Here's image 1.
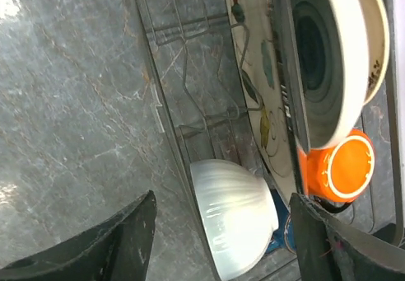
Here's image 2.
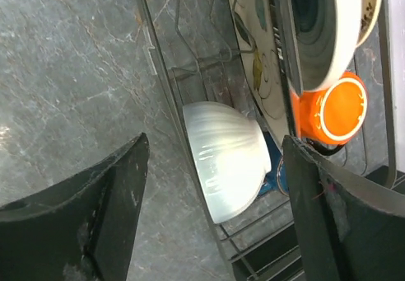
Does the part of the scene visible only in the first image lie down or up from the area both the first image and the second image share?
up

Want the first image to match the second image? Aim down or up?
down

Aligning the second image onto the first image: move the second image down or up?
down

